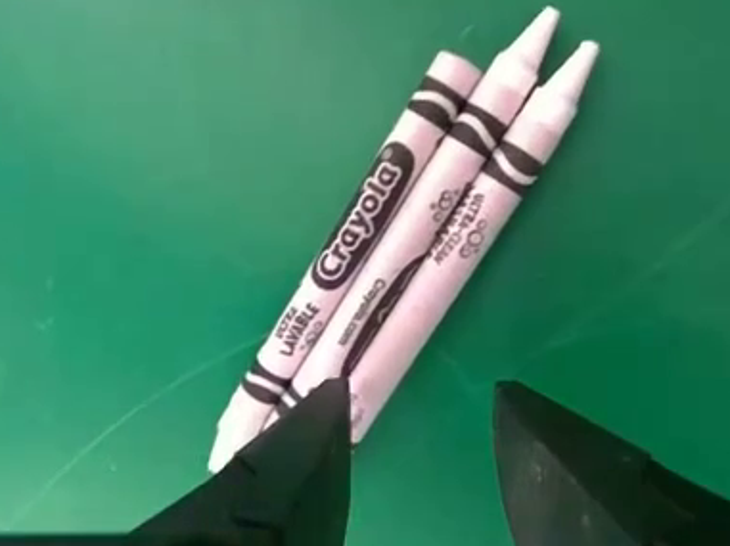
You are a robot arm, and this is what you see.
Starting from the current fingertip position, how should the arm move in the gripper frame to reach the white crayon at pixel column 424, row 123? A rough figure will do.
left 0cm, up 5cm, forward 1cm
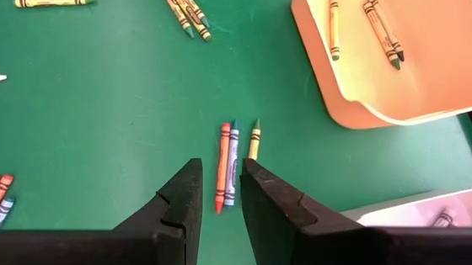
Starting from the current fingertip position, how should the arm move in the gripper frame to reach the yellow paper-wrapped crayon at pixel column 388, row 49? A rough figure will do.
right 21cm, up 3cm, forward 24cm
